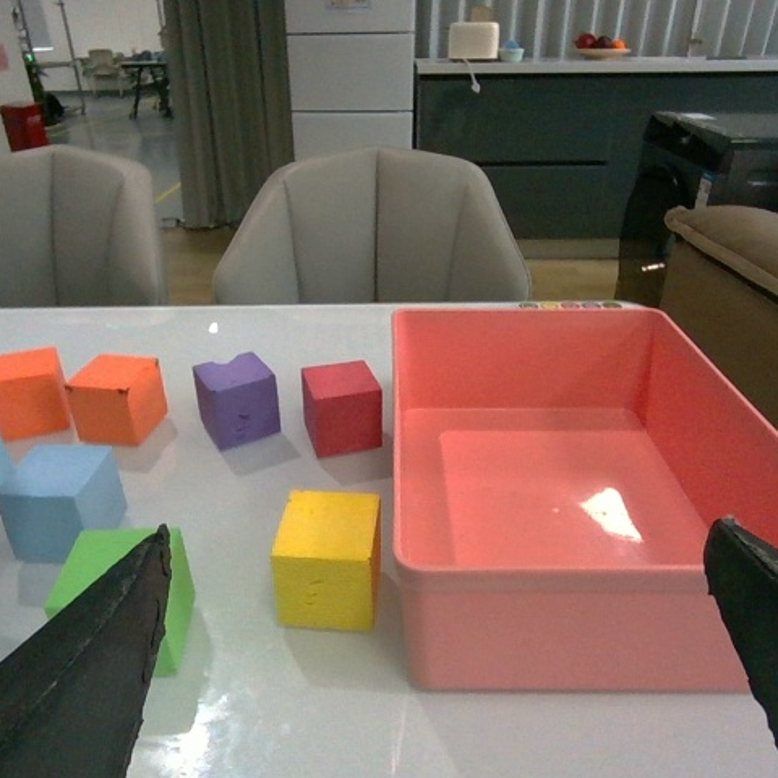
### Distance of the block at <328, 538> from the gripper fingertips?
approximately 29.5cm

